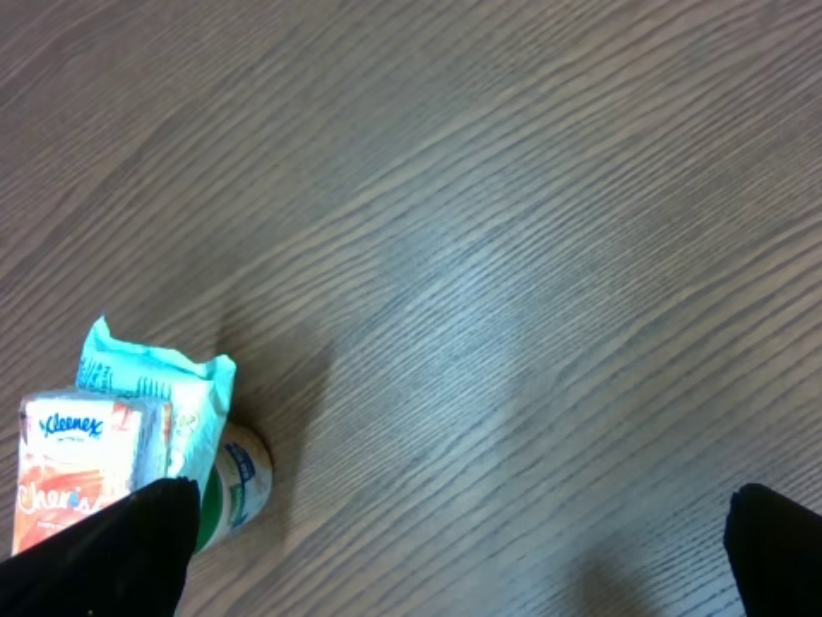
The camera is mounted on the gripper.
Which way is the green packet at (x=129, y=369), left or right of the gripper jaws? Left.
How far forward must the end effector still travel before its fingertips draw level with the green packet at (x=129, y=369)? About 0.145 m.
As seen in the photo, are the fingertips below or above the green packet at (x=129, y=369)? Below.
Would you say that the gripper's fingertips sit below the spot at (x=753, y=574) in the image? No.
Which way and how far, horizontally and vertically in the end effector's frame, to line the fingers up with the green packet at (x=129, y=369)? Left 0.154 m / down 0.060 m.
